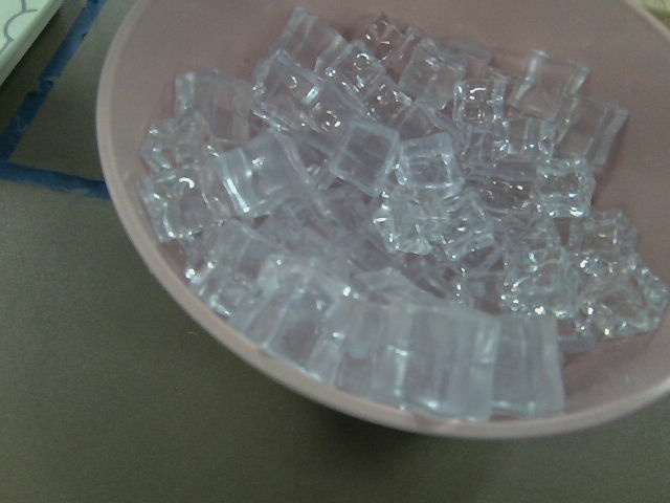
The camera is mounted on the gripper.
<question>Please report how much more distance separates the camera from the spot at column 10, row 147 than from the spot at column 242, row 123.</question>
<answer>about 4.2 cm</answer>
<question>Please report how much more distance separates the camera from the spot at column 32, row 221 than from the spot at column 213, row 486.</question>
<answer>about 4.0 cm</answer>
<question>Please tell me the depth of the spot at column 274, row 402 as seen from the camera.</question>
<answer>about 19.6 cm</answer>
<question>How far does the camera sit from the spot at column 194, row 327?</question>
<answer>about 20.6 cm</answer>
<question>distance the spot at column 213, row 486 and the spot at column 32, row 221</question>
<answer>about 14.2 cm</answer>
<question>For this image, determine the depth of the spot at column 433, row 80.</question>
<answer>about 21.9 cm</answer>
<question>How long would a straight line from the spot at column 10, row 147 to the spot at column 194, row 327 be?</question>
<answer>about 13.2 cm</answer>
